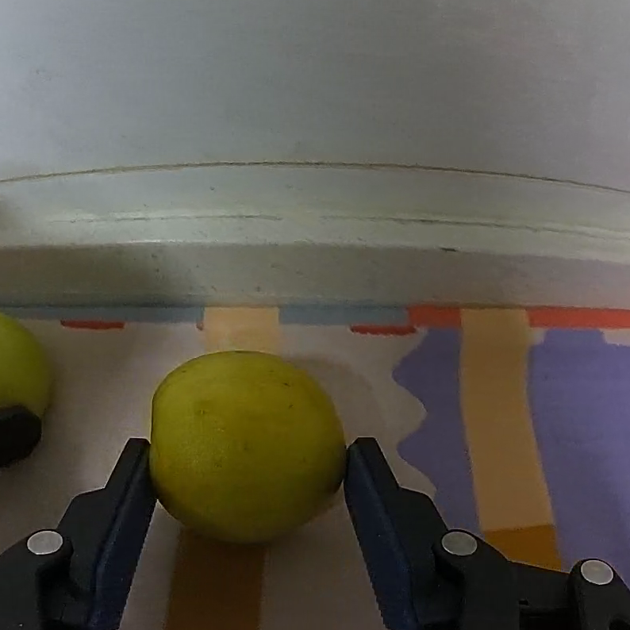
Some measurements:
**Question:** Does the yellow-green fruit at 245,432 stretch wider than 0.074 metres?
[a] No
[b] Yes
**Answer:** a

